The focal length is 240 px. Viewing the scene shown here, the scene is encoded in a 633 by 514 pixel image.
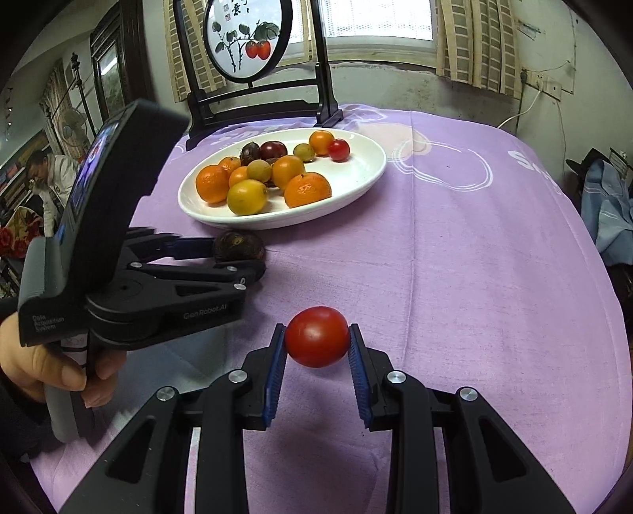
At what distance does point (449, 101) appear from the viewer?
713 mm

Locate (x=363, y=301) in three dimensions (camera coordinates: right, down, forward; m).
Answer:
(0.032, 0.022, 0.167)

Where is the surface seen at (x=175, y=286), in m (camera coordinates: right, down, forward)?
(-0.067, 0.008, 0.102)

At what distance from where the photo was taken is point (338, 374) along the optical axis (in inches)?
5.33

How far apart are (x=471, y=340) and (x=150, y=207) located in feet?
1.389

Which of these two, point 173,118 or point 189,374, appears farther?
point 189,374

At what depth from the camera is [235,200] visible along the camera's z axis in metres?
0.215

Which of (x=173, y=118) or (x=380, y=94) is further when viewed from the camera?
(x=380, y=94)

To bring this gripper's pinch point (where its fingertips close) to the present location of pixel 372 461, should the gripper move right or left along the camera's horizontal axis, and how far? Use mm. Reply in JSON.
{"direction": "right", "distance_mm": 28}

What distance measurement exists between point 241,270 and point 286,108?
42.8 centimetres

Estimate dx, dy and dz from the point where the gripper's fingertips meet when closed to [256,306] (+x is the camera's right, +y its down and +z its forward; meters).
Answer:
(-0.046, -0.009, 0.045)

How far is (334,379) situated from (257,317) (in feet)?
0.230

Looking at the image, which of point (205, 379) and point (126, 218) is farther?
point (205, 379)

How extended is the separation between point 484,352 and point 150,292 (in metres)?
0.190

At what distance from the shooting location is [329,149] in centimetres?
29.6

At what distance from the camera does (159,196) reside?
1.055ft

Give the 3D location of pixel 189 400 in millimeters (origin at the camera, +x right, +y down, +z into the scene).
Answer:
(-44, 45, 66)

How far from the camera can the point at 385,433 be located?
107mm

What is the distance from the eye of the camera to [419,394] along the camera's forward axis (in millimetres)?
65

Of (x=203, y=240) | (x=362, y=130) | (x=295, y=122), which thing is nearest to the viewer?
(x=203, y=240)

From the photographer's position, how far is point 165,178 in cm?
36.7

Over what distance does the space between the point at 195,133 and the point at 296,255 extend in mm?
522

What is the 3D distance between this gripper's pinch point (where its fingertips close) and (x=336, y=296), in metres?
0.049

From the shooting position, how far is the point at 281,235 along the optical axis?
0.729 feet

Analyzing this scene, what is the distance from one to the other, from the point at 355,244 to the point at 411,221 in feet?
0.199

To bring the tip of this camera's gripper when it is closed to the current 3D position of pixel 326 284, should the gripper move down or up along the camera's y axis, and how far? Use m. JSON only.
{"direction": "up", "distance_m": 0.025}

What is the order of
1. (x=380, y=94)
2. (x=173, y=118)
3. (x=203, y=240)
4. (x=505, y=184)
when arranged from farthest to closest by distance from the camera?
1. (x=380, y=94)
2. (x=505, y=184)
3. (x=203, y=240)
4. (x=173, y=118)
